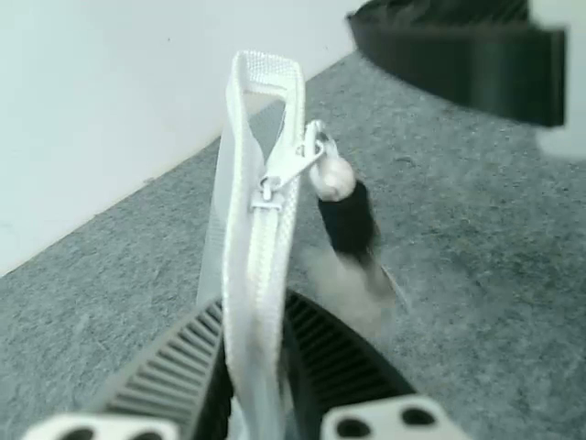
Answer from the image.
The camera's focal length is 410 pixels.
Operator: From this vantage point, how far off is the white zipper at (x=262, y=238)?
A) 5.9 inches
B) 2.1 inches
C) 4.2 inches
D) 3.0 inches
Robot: C
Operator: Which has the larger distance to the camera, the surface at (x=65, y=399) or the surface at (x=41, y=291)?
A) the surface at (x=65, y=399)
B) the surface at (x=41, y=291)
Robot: B
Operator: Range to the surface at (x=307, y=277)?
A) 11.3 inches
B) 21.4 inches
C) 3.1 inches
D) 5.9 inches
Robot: A
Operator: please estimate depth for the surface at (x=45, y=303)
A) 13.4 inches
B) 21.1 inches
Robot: A
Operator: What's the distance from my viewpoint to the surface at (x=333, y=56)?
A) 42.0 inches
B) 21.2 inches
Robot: B
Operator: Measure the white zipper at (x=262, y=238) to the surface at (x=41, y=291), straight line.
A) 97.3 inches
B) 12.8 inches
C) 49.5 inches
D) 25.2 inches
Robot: B
